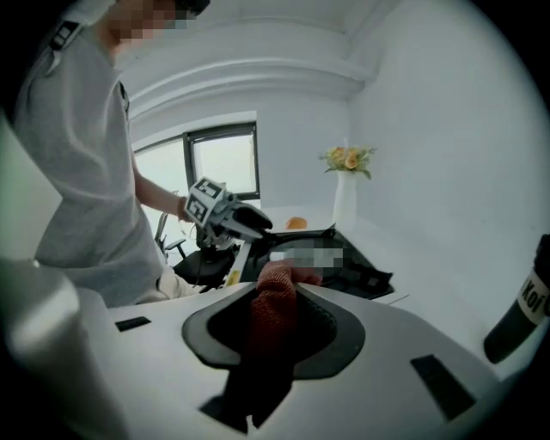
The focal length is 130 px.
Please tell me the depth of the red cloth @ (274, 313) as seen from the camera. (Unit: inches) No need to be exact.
3
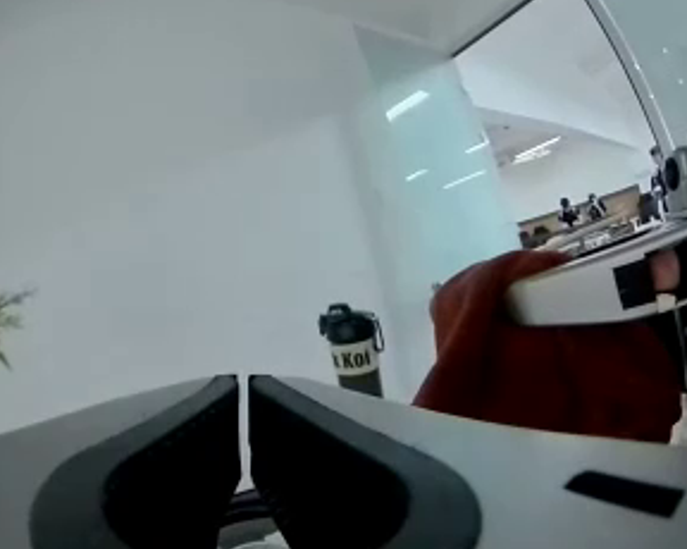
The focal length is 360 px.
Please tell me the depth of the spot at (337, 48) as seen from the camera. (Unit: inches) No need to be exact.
60
